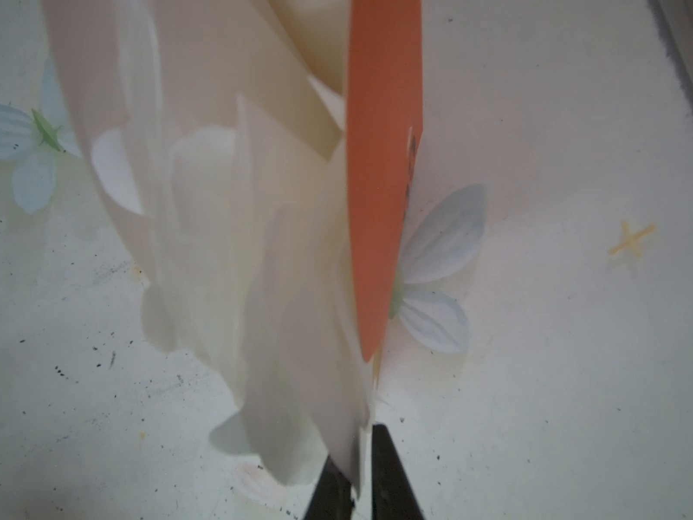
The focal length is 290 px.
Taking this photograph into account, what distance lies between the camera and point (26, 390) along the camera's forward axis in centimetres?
21.2

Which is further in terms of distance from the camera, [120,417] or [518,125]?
[120,417]

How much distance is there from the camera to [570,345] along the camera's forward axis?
0.148 meters

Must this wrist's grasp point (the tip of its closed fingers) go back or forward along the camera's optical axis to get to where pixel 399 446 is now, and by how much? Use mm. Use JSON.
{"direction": "forward", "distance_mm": 73}

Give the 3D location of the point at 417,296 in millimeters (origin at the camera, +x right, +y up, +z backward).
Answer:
(40, -20, -162)

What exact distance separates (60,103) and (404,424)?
0.286 m

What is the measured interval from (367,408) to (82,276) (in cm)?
22.5

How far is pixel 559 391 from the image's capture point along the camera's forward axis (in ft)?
0.489

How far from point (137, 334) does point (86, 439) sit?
8.2cm

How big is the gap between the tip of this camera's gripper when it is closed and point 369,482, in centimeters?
10.0

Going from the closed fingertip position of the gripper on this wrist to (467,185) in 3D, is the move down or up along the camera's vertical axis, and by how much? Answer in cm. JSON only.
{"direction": "up", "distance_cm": 9.3}

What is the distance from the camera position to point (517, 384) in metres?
0.153

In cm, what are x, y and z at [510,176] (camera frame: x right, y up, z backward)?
(8.8, 4.1, -15.3)

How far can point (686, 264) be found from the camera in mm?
138

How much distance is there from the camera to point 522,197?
152 mm

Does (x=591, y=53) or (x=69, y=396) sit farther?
(x=69, y=396)

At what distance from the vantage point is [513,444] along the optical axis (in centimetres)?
15.3

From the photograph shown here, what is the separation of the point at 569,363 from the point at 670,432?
0.198 feet

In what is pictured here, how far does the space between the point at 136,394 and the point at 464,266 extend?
0.221 metres

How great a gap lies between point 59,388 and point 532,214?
1.047 ft

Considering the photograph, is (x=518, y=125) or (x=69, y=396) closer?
(x=518, y=125)

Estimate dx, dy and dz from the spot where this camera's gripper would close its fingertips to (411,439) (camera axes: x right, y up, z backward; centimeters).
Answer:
(3.4, -4.3, -7.1)

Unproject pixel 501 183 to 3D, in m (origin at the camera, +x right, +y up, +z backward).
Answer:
(0.084, 0.038, -0.154)

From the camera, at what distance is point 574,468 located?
14.8 cm

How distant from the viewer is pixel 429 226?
0.161 meters
